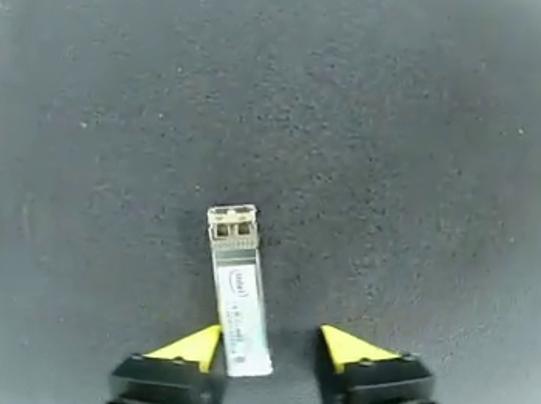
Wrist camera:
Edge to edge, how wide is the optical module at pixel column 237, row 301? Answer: 13 mm
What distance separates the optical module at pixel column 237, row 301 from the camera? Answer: 91 mm
